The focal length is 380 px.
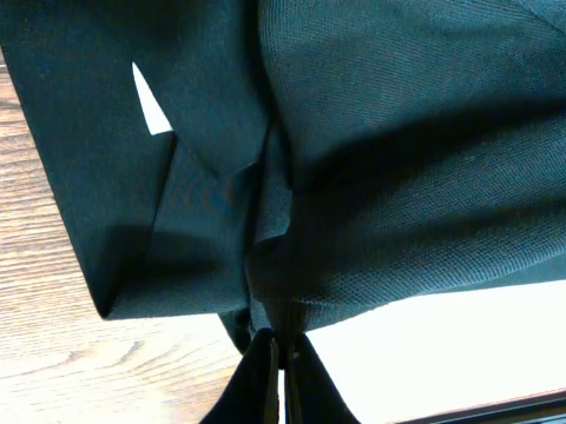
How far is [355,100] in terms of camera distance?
0.138 metres

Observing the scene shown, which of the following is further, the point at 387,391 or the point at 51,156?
the point at 387,391

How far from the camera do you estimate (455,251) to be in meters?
0.124

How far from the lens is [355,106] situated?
5.47 inches

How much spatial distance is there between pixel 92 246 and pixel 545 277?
24.6cm

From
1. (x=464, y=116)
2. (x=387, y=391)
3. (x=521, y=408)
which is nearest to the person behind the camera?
(x=464, y=116)

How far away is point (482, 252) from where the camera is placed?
0.125m

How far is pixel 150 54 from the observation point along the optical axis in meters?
0.124

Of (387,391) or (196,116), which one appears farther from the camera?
(387,391)

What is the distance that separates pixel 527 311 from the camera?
271 millimetres

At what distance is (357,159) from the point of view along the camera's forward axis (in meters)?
0.145

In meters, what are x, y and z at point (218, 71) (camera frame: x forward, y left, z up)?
(0.130, 0.022, 0.048)

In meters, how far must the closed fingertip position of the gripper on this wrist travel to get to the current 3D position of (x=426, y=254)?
0.057

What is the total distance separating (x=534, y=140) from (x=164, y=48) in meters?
0.133

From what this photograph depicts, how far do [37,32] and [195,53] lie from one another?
0.048m

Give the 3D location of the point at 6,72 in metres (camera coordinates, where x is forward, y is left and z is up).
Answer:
(0.128, 0.093, 0.047)

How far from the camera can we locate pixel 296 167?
0.482ft

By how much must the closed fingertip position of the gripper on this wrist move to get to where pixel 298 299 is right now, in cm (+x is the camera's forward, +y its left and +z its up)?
(2.0, -0.5, 0.8)

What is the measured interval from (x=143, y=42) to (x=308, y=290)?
0.309 feet

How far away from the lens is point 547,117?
0.470 feet

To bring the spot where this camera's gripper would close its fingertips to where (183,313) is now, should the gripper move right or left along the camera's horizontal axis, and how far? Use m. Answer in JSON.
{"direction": "left", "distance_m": 0.042}

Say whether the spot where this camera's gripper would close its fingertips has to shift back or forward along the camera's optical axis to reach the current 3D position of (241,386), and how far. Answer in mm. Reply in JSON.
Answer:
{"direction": "back", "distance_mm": 31}

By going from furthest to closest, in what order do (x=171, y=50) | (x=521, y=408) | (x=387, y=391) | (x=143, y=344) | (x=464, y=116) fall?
(x=521, y=408) → (x=387, y=391) → (x=143, y=344) → (x=464, y=116) → (x=171, y=50)

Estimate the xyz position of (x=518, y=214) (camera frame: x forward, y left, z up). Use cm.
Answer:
(13.2, -8.2, -0.1)

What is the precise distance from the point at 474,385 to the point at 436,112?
11.75 inches

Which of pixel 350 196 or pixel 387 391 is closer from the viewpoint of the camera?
pixel 350 196

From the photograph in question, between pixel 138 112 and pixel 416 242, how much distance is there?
0.106 meters
